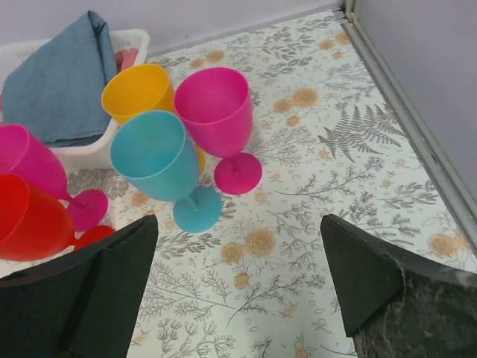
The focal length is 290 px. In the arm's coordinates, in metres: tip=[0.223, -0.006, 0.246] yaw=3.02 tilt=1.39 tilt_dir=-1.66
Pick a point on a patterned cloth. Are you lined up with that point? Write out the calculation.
Patterned cloth: at (242, 289)
Going straight down, the gripper lands at: (278, 292)
Gap right in the image ≈ -0.045 m
Gap up in the image ≈ 0.006 m
Image right, in the arm's axes = (cos(yaw), sin(yaw)) = (cos(3.02), sin(3.02)) = (-0.993, 0.121)
Image up, in the arm's axes = (-sin(yaw), cos(yaw)) = (-0.121, -0.993)
Move = gap right × image right + gap up × image up = -0.045 × (-0.993, 0.121) + 0.006 × (-0.121, -0.993) = (0.044, -0.011) m
Goal = tip + move = (0.223, -0.006) + (0.044, -0.011) = (0.267, -0.017) m
Length of the move = √(0.044² + (-0.011)²) = 0.045 m
Lined up (within 0.02 m)? 0.045 ≥ 0.02, so no
